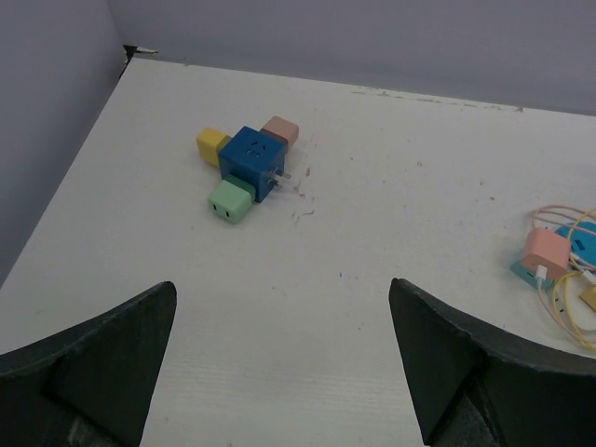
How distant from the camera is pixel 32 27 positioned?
419 millimetres

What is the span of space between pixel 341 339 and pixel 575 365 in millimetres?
325

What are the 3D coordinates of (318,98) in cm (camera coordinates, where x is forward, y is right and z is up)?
(57.6, 2.2, 20.4)

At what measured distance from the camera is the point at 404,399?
349 mm

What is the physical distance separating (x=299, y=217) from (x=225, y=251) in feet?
0.326

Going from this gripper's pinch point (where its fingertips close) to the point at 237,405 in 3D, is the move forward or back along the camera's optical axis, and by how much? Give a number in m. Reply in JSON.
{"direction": "forward", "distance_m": 0.187}

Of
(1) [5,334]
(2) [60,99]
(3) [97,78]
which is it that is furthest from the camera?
(3) [97,78]

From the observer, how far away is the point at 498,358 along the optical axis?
7.2 cm

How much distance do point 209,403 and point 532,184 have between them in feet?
1.650

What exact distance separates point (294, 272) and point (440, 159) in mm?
280

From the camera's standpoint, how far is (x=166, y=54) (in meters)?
0.628

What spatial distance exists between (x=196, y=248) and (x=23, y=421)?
36.0 cm

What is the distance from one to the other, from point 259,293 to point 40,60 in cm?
39.0

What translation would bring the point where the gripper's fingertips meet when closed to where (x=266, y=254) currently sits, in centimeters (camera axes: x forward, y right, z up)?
(27.3, -3.5, -0.8)

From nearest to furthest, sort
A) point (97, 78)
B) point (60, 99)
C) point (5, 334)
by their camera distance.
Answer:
1. point (5, 334)
2. point (60, 99)
3. point (97, 78)

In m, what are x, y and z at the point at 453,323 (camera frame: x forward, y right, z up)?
(0.097, 0.040, -0.026)

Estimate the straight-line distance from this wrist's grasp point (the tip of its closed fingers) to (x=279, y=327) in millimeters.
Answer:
243

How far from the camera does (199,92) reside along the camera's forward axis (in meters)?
0.561

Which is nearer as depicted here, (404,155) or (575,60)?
(404,155)

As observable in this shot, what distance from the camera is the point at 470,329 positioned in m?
0.092

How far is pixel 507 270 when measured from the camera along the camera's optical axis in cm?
43.5

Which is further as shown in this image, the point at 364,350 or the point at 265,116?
the point at 265,116

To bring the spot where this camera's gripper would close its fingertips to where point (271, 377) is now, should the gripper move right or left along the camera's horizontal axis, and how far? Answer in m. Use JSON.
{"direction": "left", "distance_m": 0.023}

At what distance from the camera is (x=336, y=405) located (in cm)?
34.2

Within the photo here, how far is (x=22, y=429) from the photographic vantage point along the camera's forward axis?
0.216ft

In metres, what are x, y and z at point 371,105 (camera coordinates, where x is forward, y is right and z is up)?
(0.577, 0.107, 0.192)

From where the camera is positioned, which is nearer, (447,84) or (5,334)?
(5,334)
